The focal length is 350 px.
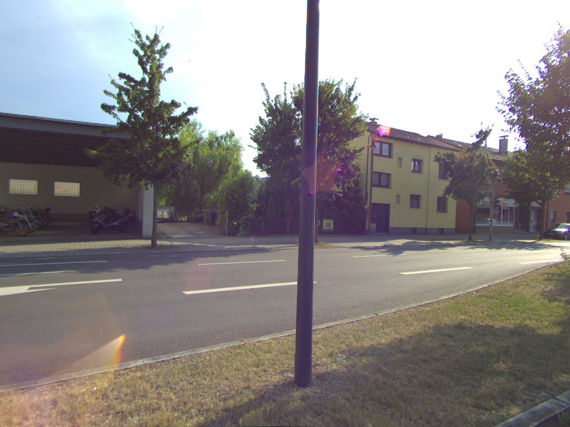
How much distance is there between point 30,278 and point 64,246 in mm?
6147

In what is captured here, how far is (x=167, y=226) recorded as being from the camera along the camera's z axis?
20410 millimetres

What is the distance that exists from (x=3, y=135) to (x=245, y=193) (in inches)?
579

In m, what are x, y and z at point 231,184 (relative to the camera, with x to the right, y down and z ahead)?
(-3.56, -1.84, 23.38)

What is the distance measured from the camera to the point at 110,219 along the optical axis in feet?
61.1

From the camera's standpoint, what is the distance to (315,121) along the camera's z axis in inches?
105

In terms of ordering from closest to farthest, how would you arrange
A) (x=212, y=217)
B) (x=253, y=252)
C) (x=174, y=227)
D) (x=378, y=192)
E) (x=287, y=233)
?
(x=253, y=252)
(x=174, y=227)
(x=287, y=233)
(x=212, y=217)
(x=378, y=192)

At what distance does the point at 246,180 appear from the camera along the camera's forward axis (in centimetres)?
2569

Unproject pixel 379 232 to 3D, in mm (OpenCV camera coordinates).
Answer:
(6763, 1316, 25346)

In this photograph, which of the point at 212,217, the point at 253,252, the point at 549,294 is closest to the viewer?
the point at 549,294

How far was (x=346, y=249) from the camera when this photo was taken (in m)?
14.9

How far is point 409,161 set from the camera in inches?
1102

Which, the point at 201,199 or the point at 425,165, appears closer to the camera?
the point at 201,199

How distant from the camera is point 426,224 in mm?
29273

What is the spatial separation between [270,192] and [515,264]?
57.5 ft

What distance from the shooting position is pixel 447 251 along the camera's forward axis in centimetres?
1506

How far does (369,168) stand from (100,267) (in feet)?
66.6

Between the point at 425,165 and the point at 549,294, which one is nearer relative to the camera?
the point at 549,294

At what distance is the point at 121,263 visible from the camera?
380 inches

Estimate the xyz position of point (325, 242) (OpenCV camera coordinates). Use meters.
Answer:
(2.01, 1.41, 17.49)

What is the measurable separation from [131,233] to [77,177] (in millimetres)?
19125

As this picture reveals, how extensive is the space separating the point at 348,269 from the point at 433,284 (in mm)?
2422

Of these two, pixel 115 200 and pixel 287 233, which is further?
pixel 115 200
